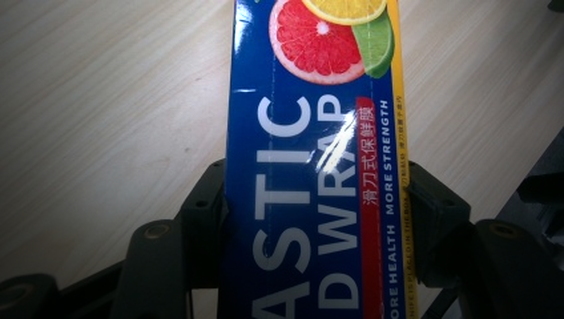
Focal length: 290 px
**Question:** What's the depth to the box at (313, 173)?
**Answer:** The box at (313, 173) sits about 8.3 cm away.

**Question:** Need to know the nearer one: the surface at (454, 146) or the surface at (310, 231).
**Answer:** It's the surface at (310, 231).

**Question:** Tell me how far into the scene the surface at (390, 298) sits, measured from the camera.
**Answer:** That's 7.6 cm.

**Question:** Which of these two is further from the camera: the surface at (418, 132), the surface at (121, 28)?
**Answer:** I'd go with the surface at (418, 132).

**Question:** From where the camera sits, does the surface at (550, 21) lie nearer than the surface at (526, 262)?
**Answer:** no

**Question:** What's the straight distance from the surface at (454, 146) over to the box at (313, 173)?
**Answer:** About 22.3 cm, straight-line.

